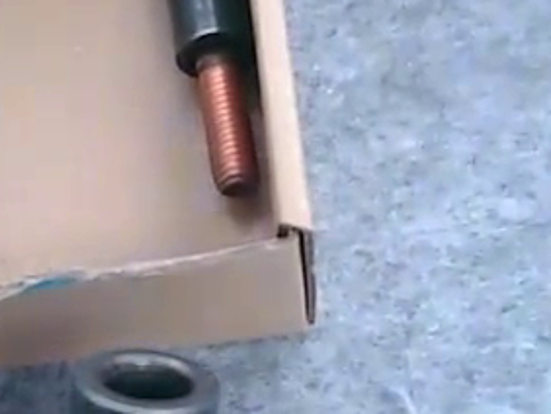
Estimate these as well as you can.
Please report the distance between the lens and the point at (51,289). It's roughly 14 centimetres from the lens.
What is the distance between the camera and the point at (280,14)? The camera is 15 centimetres from the point at (280,14).
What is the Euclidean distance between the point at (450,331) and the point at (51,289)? Close to 8 centimetres.
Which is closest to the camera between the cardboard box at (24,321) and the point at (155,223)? The cardboard box at (24,321) is closest.
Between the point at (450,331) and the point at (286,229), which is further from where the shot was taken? The point at (450,331) is more distant.
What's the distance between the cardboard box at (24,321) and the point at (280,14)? 7 centimetres or so.
